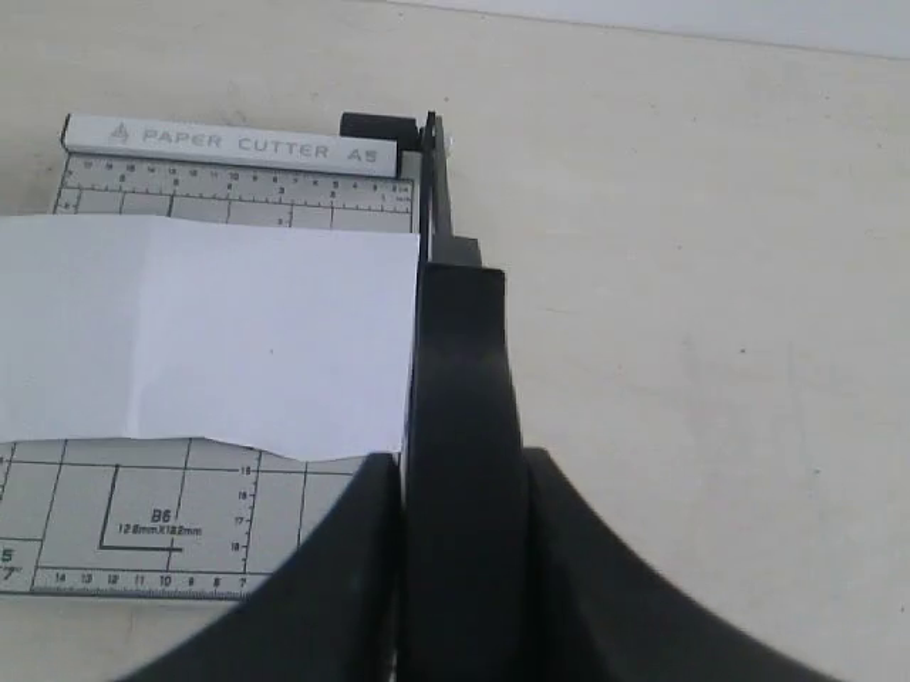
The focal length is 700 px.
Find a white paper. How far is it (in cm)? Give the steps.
Pixel: (150, 327)
Edges: (196, 437), (210, 223)
Size in pixels = √((210 − 196)² + (437 − 223)²) = 214 px
Physical size ≈ 10.2 cm
Depth = focal length × physical size ÷ size in pixels = 700 × 10.2 ÷ 214 = 33.4 cm
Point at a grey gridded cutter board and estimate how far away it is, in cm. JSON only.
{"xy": [137, 519], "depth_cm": 28.6}
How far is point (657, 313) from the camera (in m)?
0.38
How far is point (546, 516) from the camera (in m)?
0.09
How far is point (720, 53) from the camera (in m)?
0.46
